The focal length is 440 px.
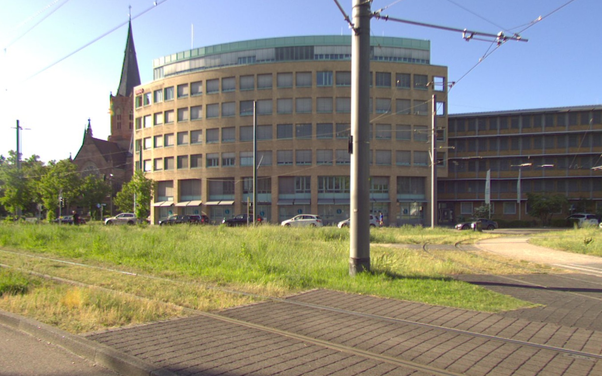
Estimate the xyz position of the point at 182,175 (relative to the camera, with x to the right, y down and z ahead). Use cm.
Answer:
(-1782, -180, 6664)

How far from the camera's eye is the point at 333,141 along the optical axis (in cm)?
6080

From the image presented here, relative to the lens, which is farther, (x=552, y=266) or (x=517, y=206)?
(x=517, y=206)

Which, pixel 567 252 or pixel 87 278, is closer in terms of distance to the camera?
pixel 87 278

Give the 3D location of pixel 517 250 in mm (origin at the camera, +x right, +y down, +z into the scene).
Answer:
(8072, 2274, 16316)

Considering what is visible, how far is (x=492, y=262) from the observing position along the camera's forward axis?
1256 cm

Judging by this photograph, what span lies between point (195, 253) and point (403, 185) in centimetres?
5229

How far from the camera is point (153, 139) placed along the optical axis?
7081 centimetres

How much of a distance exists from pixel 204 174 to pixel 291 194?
528 inches

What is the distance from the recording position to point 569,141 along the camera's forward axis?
207 feet

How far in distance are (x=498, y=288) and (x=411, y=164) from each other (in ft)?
181

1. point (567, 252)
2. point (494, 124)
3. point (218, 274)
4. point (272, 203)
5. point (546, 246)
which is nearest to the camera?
point (218, 274)

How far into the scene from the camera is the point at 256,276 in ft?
29.6

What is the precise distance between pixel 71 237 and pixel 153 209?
50.5 meters

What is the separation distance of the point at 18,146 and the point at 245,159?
88.5 feet

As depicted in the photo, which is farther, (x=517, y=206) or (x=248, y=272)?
(x=517, y=206)

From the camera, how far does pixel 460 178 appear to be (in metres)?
67.2

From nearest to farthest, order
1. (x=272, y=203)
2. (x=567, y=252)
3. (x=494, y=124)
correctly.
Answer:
(x=567, y=252) < (x=272, y=203) < (x=494, y=124)

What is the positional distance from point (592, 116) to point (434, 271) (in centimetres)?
6616

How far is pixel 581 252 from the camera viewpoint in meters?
14.3

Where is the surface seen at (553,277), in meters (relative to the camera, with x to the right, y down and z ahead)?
(5.58, 1.91, 9.61)

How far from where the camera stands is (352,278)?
358 inches

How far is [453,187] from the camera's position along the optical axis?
67.4 metres
